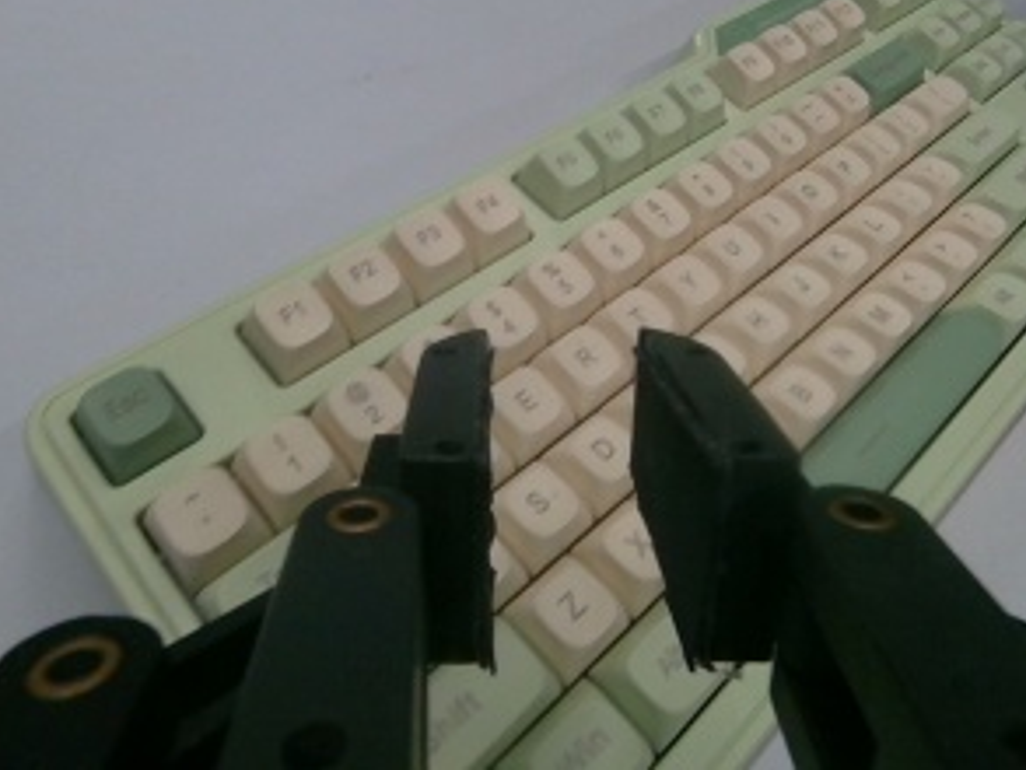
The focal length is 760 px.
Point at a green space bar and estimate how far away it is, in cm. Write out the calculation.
Position in the image: (866, 446)
Edges: (882, 376), (937, 430)
Span in pixels = sqrt((937 - 882)**2 + (430 - 376)**2) = 77 px
Actual span ~ 1.7 cm
Depth = focal length * actual span / span in pixels = 760 * 1.7 / 77 = 16.8 cm
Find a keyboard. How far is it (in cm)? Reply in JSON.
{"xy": [866, 201], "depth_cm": 22.2}
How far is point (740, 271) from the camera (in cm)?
19.6
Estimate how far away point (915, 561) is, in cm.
6.4
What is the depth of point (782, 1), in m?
0.28
